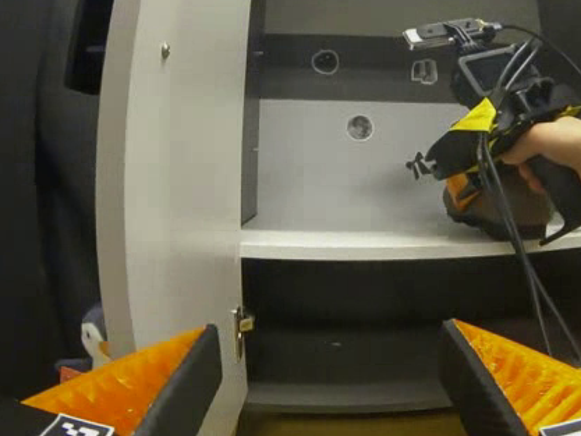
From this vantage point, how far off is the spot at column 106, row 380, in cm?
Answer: 11.2 centimeters
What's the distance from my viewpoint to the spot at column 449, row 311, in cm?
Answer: 60.4 centimeters
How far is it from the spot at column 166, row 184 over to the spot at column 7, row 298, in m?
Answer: 0.752 meters
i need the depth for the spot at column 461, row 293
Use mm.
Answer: 595 millimeters
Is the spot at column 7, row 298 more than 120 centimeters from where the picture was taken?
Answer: no
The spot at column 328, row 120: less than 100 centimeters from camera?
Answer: yes
